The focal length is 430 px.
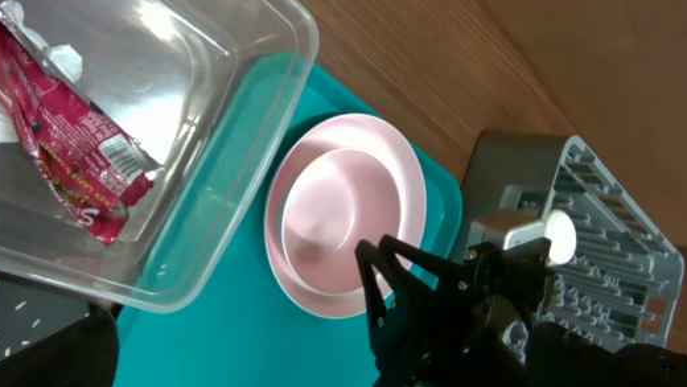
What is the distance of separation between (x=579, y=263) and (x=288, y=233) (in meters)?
0.465

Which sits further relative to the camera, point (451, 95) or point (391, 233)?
point (451, 95)

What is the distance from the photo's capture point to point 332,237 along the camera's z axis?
403 mm

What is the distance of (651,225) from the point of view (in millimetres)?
644

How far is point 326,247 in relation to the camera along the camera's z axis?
40.0 cm

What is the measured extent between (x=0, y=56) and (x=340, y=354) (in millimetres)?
362

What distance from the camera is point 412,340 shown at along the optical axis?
262mm

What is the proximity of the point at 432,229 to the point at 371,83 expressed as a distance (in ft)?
0.589

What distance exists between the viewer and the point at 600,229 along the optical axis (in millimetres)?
690

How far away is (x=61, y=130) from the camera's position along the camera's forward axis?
23.3 centimetres

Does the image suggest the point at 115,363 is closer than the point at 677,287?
Yes

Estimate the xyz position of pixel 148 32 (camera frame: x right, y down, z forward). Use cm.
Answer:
(-13.4, -11.0, 28.5)

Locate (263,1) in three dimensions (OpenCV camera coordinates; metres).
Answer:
(-0.046, -0.110, 0.241)

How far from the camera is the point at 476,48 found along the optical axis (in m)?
0.511

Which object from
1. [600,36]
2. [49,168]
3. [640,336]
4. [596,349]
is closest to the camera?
[596,349]

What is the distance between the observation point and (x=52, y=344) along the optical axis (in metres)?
0.074

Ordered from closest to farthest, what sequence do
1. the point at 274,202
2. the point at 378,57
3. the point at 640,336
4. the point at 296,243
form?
the point at 274,202
the point at 296,243
the point at 378,57
the point at 640,336

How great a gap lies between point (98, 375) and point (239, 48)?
0.271 meters

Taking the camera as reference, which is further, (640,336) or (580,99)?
(640,336)

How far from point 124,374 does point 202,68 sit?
229mm

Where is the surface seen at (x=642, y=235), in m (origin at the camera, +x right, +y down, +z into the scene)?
(0.460, 0.065, 0.677)

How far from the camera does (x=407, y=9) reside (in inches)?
17.17

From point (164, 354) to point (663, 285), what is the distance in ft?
2.683
